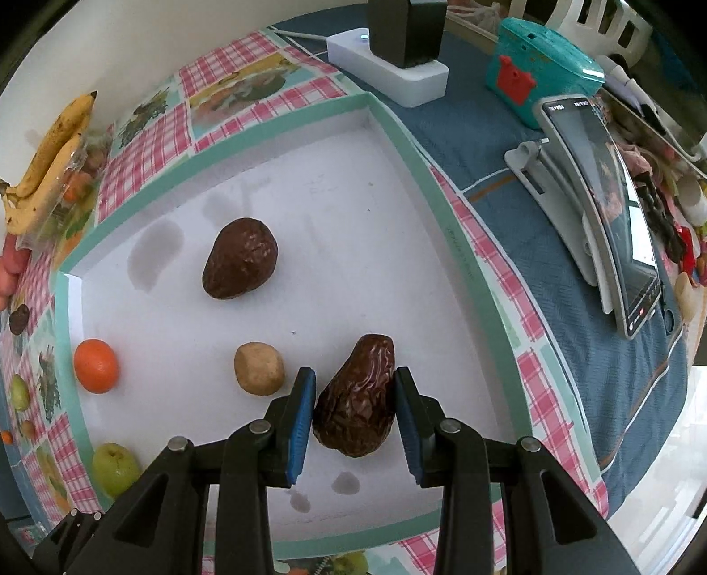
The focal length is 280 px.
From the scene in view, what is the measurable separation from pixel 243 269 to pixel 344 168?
89 millimetres

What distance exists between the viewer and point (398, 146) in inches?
5.54

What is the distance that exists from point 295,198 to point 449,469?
0.153 m

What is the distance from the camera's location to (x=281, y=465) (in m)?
0.061

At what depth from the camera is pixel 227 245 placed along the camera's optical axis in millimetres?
119

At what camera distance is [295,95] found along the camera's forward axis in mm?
177

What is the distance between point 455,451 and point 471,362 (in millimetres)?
74

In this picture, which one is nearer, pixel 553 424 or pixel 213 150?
pixel 553 424

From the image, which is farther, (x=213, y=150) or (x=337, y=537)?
(x=213, y=150)

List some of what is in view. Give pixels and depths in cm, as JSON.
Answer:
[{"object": "wrinkled dark-brown pear-shaped fruit", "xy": [356, 396], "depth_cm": 10.1}]

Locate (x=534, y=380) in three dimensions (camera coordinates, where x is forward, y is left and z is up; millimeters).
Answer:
(124, -102, -50)

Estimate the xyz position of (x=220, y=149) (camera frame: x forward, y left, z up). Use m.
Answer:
(0.143, 0.083, 0.089)

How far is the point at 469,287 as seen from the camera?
0.126 metres

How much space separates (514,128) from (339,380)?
0.740 ft

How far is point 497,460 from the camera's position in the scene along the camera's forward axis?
6.1 cm

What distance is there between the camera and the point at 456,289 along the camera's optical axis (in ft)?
0.443

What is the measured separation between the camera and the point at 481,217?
0.493 ft
